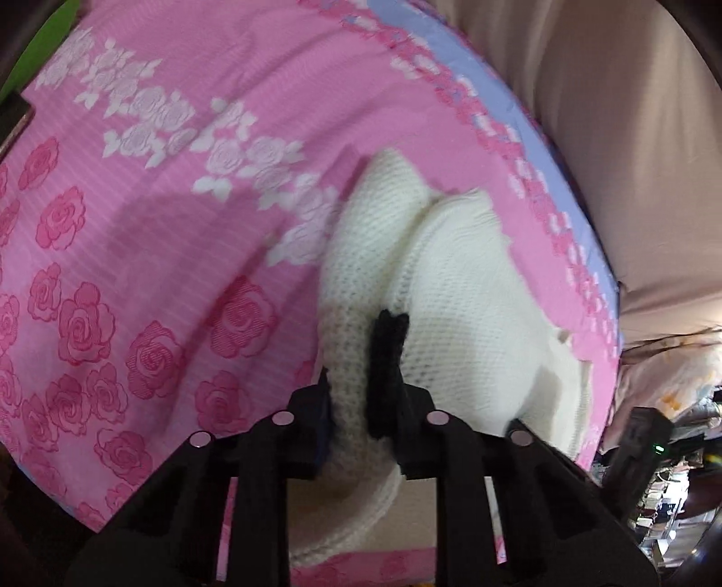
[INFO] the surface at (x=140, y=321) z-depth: 9.9 cm.
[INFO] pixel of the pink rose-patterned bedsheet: (x=181, y=226)
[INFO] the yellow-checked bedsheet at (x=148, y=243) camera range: Can't see any yellow-checked bedsheet.
